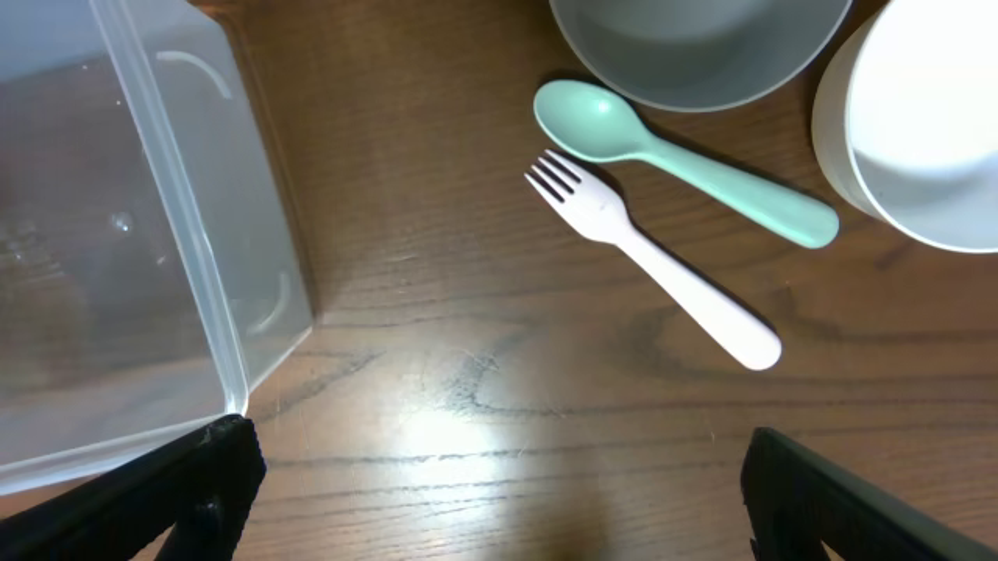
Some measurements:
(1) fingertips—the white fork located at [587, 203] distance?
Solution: 17.3 cm, roughly.
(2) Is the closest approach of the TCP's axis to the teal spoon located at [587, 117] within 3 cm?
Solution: No
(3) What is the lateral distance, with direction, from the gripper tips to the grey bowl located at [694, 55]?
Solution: Best guess: 9.3 cm right.
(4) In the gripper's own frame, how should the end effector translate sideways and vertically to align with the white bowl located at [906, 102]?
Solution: Move the gripper 19.4 cm right and 4.9 cm up.
